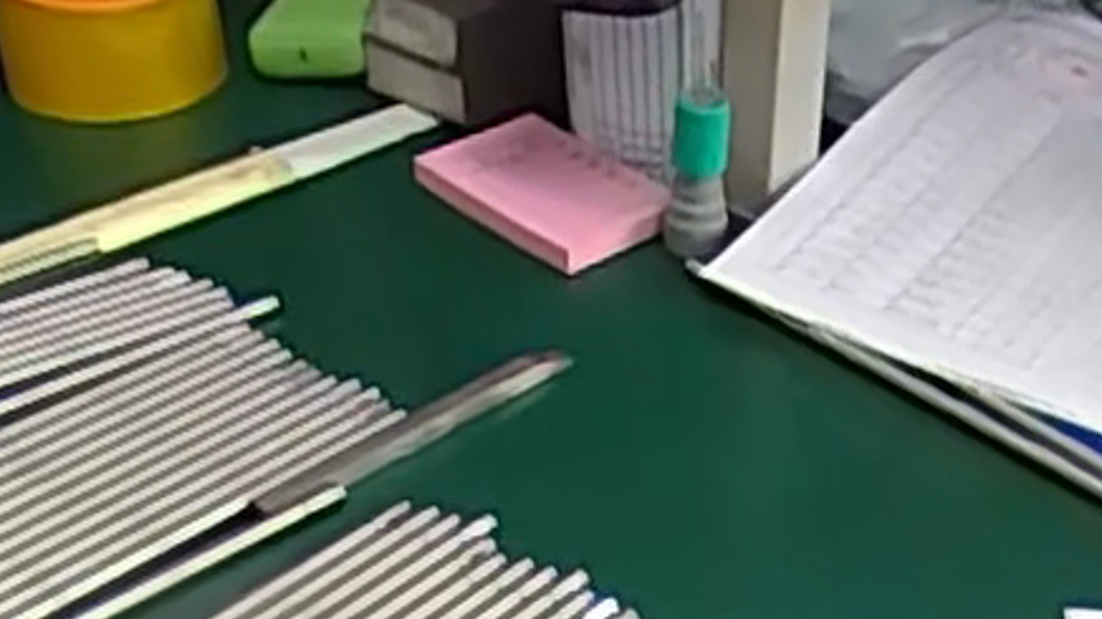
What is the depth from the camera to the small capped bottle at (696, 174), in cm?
69.1
